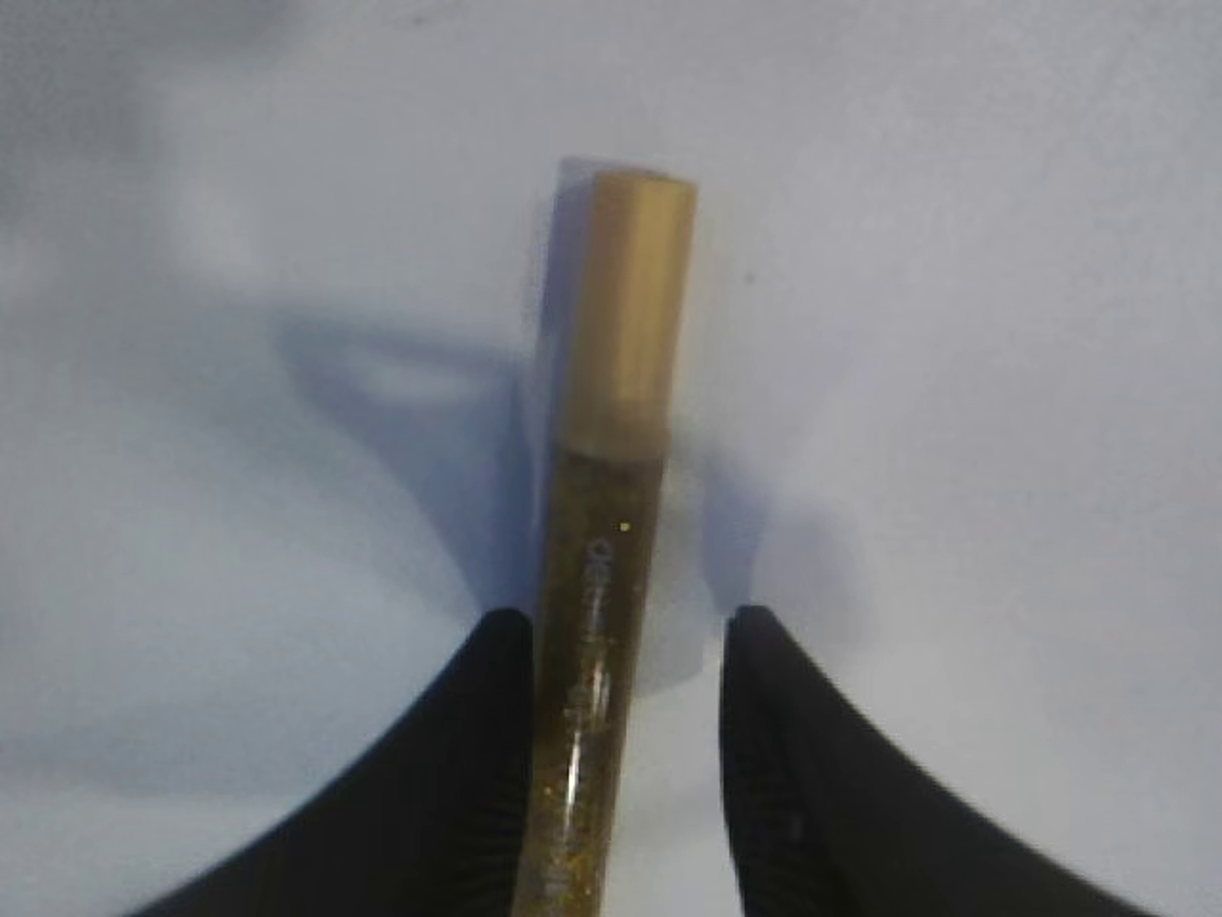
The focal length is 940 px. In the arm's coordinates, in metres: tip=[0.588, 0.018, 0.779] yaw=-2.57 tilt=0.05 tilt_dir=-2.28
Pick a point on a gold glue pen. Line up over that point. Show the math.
Gold glue pen: pixel (608, 575)
Where the gripper would land: (632, 704)
Error right in the picture ≈ -0.003 m
Error up in the picture ≈ 0.017 m
Picture right, in the arm's axes = (cos(yaw), sin(yaw)) = (cos(-2.57), sin(-2.57)) = (-0.841, -0.541)
Picture up, in the arm's axes = (-sin(yaw), cos(yaw)) = (0.541, -0.841)
Move = error right * picture right + error up * picture up = -0.003 * (-0.841, -0.541) + 0.017 * (0.541, -0.841) = (0.012, -0.013) m
Goal = tip + move = (0.588, 0.018) + (0.012, -0.013) = (0.600, 0.005) m
Distance to move = sqrt(0.012^2 + (-0.013)^2) = 0.018 m
Lined up to begin with (within 0.02 m)? 0.018 < 0.02, so yes
